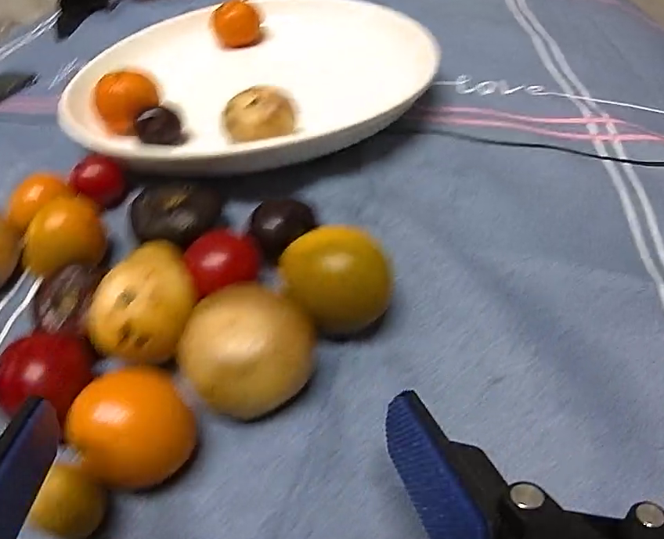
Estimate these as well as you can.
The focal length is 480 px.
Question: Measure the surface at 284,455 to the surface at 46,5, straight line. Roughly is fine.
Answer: Roughly 160 centimetres

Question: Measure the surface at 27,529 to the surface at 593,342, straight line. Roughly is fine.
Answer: Roughly 21 centimetres

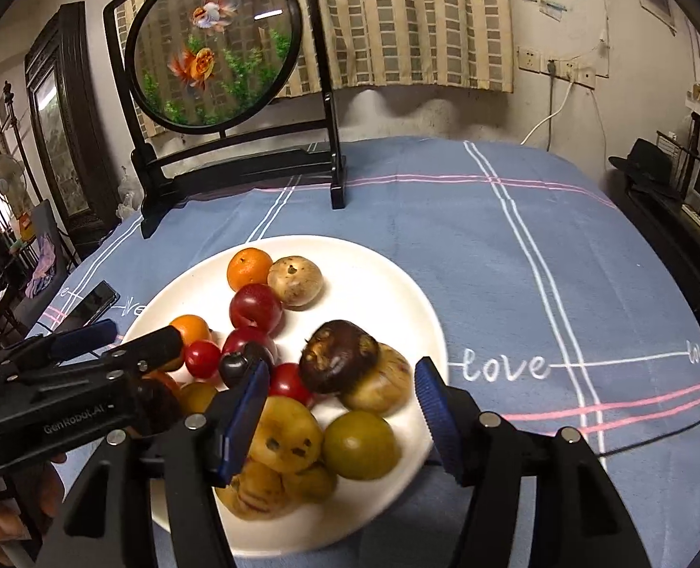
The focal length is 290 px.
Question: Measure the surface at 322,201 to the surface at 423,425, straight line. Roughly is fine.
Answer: Roughly 33 centimetres

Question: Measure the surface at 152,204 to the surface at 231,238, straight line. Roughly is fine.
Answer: Roughly 23 centimetres

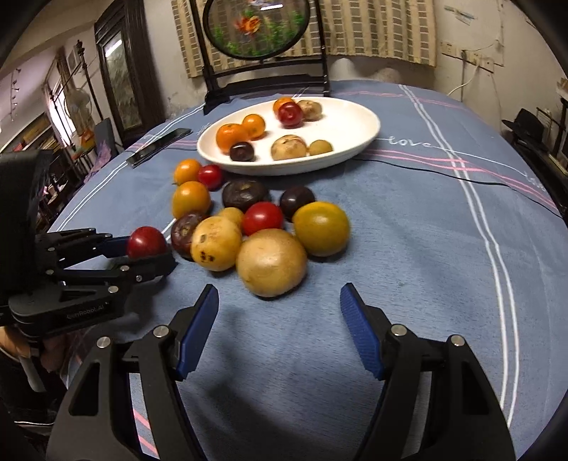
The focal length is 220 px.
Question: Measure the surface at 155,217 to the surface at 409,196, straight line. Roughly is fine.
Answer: Roughly 27 centimetres

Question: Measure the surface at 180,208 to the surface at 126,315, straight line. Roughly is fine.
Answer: Roughly 11 centimetres

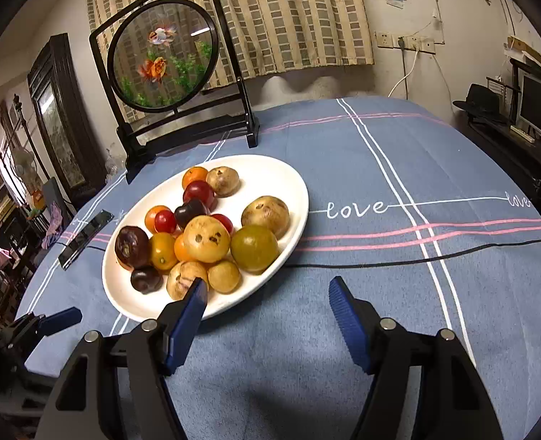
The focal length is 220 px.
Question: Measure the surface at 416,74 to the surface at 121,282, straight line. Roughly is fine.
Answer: Roughly 132 centimetres

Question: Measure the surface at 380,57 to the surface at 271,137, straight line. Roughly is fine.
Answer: Roughly 86 centimetres

